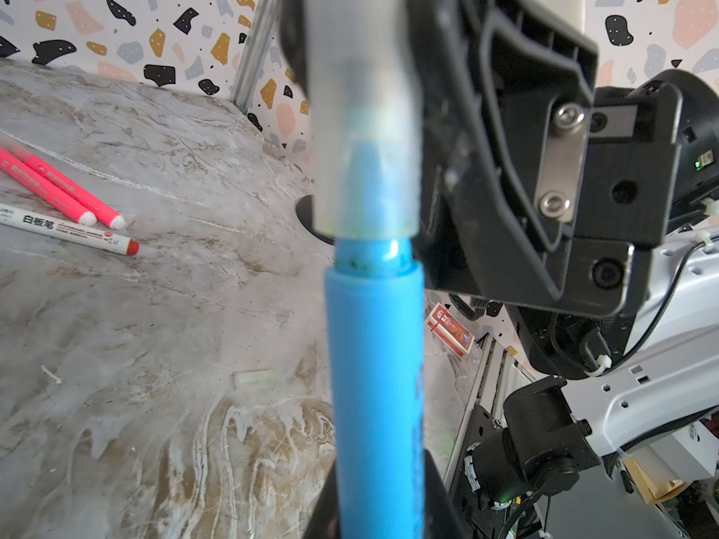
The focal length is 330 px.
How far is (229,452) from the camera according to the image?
275mm

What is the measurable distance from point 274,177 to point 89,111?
248mm

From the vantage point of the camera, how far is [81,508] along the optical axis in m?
0.214

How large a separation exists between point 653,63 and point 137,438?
705 millimetres

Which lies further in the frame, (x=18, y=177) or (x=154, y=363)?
(x=18, y=177)

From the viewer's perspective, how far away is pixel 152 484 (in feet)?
0.779

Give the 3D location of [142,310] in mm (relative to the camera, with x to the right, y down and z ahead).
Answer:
(-197, 36, 322)

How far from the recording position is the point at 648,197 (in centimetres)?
8.8

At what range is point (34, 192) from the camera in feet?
1.129

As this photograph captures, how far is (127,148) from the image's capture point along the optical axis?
18.25 inches

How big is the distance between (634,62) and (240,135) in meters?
0.649

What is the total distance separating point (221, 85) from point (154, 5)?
177 millimetres

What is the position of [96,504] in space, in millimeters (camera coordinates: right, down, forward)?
(-164, 138, 218)

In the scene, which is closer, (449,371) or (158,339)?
(158,339)

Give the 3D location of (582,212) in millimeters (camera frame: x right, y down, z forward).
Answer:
(69, -16, 96)

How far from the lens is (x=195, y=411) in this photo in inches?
11.17

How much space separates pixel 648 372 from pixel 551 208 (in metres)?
0.303

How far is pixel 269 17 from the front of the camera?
68.8 cm

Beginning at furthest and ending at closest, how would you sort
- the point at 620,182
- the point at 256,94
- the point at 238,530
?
the point at 256,94 > the point at 238,530 > the point at 620,182

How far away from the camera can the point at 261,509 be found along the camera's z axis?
0.846 feet

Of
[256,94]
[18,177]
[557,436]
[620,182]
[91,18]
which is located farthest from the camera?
[256,94]

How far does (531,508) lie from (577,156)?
465 millimetres

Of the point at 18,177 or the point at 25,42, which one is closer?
the point at 18,177
